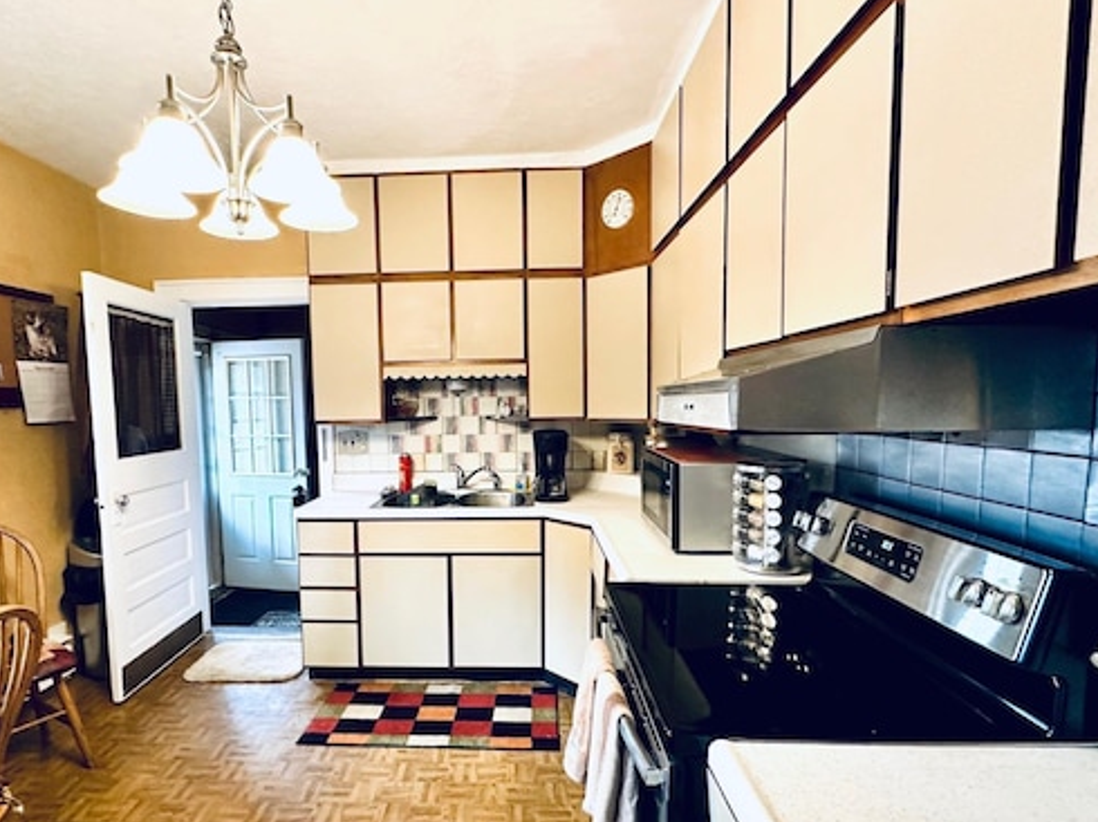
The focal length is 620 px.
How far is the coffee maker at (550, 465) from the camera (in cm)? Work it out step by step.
Edge pixels: (550, 428), (550, 501)
Physical size ≈ 36.1 cm
Size in pixels = 501 − 428 = 73 px
Depth = focal length × physical size ÷ size in pixels = 620 × 36.1 ÷ 73 = 306.6 cm
